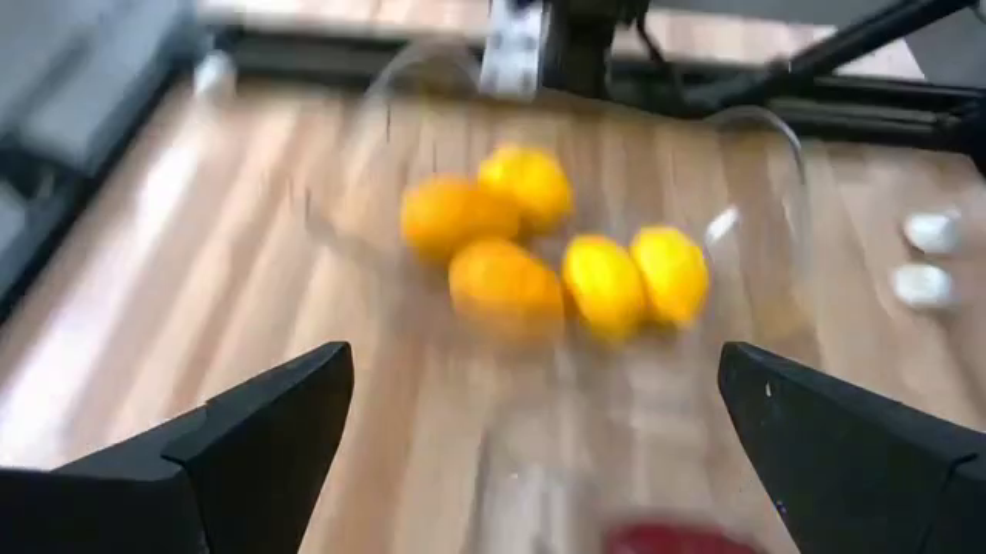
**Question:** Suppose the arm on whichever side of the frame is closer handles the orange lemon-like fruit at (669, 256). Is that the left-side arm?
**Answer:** no

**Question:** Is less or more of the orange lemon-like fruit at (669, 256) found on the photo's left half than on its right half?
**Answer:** less

